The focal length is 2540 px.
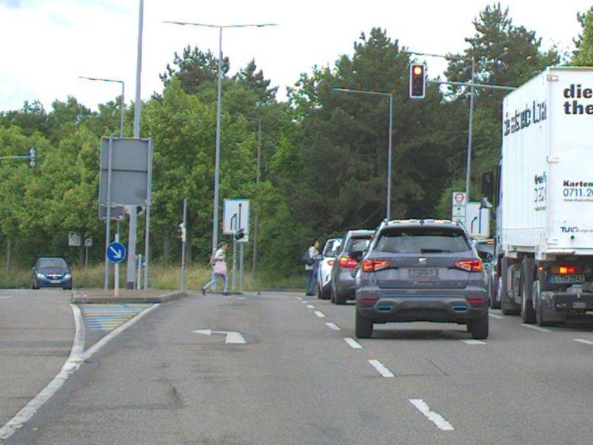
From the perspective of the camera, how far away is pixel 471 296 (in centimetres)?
3146

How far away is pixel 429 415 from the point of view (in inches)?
740

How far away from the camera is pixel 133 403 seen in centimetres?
1948

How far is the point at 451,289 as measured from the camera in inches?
1237

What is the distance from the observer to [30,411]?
18.5 meters
